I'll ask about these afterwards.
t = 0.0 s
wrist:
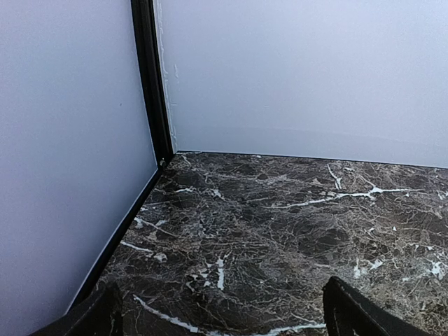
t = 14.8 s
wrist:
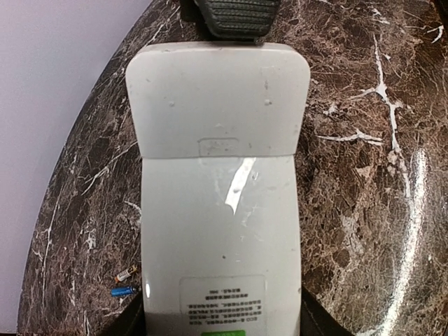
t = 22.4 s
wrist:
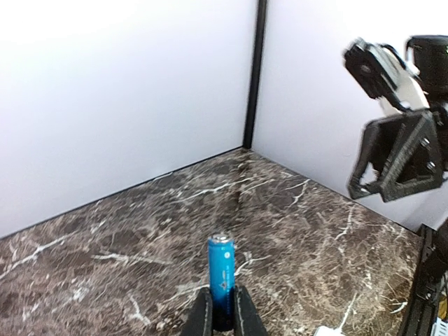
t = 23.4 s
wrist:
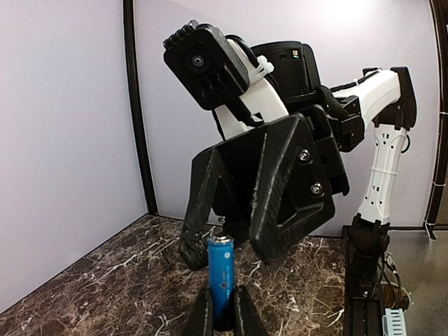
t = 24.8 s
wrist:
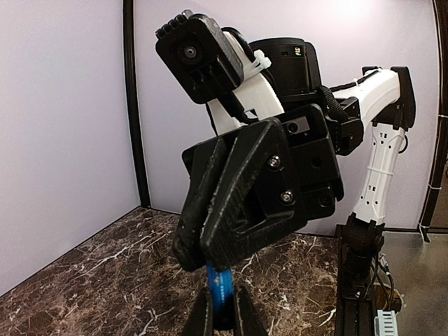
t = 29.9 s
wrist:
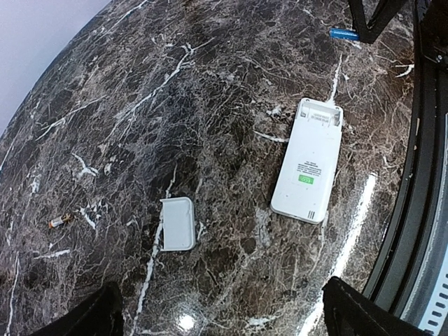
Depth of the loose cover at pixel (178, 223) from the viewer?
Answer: Approximately 24.5 centimetres.
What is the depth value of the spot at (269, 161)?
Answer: The depth is 25.5 centimetres.
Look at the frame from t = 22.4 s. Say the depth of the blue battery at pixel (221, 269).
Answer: That's 8.6 centimetres.
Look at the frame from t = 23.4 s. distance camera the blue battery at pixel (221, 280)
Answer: About 8.5 centimetres from the camera.
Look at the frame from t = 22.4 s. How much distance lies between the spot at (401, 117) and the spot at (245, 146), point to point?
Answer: About 84.2 centimetres.
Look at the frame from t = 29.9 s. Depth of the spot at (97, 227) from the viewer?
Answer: About 26.6 centimetres from the camera.
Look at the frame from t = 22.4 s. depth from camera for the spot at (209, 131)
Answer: I'd say 82.3 centimetres.
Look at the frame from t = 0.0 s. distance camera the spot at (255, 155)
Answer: The camera is 43.7 centimetres from the spot at (255, 155).
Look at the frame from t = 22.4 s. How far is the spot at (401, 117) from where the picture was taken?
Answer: Depth: 16.4 centimetres.
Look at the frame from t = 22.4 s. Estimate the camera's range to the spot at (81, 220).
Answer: It's roughly 50.3 centimetres from the lens.
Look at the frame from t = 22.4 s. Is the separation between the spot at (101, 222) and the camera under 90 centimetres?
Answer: yes
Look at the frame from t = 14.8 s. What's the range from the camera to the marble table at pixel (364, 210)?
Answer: Close to 19.2 centimetres.
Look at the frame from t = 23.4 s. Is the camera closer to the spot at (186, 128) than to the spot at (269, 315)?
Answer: no
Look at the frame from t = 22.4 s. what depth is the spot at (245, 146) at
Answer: Depth: 100.4 centimetres.
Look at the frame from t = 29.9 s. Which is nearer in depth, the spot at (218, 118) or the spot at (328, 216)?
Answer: That's the spot at (328, 216).
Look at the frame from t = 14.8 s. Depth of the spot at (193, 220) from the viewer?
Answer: Looks like 7.6 centimetres.
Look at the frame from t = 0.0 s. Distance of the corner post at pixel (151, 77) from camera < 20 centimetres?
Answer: no
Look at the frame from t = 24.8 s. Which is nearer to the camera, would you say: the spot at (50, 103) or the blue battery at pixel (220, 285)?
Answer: The blue battery at pixel (220, 285) sits closer.
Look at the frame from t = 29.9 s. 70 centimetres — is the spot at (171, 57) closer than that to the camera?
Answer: yes
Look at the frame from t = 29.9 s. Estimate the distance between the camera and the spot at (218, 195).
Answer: 25.2 centimetres from the camera.
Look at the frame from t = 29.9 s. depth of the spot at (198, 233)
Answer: 24.2 centimetres or so.
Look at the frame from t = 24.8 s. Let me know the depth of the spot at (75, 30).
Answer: Close to 57.7 centimetres.
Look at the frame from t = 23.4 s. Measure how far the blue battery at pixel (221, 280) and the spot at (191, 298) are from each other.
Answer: Roughly 45.5 centimetres in a straight line.
